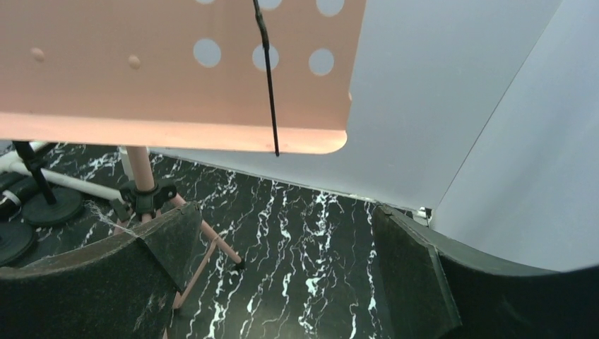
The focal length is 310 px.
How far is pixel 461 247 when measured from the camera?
8.9cm

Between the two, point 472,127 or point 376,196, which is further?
point 376,196

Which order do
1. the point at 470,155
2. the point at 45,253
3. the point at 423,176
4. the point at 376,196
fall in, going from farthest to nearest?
the point at 376,196 > the point at 423,176 > the point at 470,155 > the point at 45,253

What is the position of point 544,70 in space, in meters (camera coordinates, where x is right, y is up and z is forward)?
(0.414, 0.173, 0.514)

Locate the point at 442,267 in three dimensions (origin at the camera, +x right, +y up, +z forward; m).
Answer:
(0.037, -0.024, 0.078)

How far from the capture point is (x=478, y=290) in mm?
63

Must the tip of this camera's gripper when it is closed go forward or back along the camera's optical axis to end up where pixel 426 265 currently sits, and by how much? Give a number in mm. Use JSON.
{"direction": "back", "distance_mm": 62}

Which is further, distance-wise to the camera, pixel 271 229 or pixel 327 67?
pixel 271 229

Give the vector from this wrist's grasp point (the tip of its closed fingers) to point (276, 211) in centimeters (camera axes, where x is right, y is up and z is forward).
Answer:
(-5.1, -8.0, 62.2)

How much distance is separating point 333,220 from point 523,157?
0.417m

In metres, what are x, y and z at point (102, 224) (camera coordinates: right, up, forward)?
(-0.433, -0.113, 0.667)

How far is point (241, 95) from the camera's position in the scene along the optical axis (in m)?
0.241

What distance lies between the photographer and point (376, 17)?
595 mm

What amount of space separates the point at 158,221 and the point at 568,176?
0.526 m

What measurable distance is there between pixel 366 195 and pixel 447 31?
0.447 metres

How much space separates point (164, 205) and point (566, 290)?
0.423m

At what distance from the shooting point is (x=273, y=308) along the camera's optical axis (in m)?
0.580

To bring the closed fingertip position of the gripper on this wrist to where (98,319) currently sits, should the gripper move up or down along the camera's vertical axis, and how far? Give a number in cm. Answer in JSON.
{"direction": "down", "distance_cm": 1.8}

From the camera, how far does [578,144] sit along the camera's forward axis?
16.32 inches

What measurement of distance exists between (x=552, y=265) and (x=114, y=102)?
1.819 ft

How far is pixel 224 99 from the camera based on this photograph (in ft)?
0.795

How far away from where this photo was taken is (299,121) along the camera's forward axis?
25.8cm

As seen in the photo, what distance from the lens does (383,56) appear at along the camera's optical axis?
25.11 inches

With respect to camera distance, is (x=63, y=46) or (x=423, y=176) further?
(x=423, y=176)

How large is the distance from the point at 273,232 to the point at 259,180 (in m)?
0.184

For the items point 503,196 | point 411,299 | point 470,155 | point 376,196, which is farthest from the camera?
point 376,196

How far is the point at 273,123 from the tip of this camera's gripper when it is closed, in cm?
10.3
